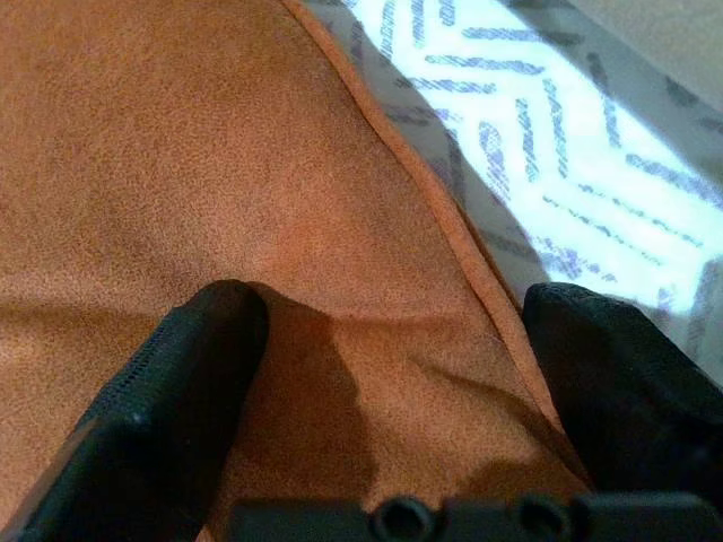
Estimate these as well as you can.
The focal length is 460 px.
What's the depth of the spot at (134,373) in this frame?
0.067 m.
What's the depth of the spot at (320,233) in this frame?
0.096 m.
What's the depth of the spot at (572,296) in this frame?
0.083 m.
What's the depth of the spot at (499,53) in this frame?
0.119 m.
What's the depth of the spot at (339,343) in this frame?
0.095 m.
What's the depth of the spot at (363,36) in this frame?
0.117 m.
